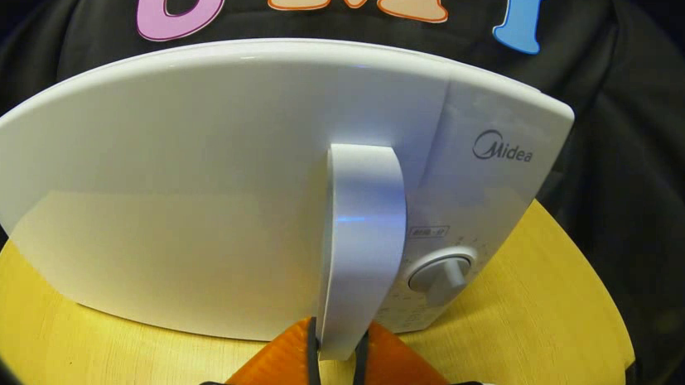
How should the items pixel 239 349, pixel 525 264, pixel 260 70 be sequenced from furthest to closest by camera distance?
pixel 525 264 > pixel 239 349 > pixel 260 70

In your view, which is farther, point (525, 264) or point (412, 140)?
point (525, 264)

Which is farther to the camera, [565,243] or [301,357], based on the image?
[565,243]

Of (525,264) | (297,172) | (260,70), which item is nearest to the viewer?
(260,70)

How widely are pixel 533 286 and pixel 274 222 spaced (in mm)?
346

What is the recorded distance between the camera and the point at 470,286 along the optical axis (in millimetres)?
265

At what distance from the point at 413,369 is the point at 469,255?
2.71 inches

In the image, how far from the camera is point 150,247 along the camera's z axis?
0.100 metres

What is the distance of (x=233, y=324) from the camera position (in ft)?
0.498

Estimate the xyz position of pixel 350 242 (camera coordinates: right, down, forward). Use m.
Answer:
(0.002, 0.014, 0.064)

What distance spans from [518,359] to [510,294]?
0.097 m

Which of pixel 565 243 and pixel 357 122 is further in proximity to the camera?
pixel 565 243

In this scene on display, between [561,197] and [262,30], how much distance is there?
0.971 metres

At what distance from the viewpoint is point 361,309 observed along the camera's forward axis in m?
0.078

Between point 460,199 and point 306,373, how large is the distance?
9.7cm

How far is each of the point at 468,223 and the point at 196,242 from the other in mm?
118

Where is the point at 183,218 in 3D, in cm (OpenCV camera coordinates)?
(-6.2, 1.1, 9.0)

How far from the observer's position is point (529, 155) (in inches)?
3.37

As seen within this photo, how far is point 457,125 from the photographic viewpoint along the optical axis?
7.6 centimetres

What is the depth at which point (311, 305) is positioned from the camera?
0.447 ft

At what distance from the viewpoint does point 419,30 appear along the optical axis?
0.411 meters

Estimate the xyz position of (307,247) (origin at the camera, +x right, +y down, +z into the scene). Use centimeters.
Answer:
(-1.4, 2.5, 10.4)

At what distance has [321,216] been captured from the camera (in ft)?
0.310
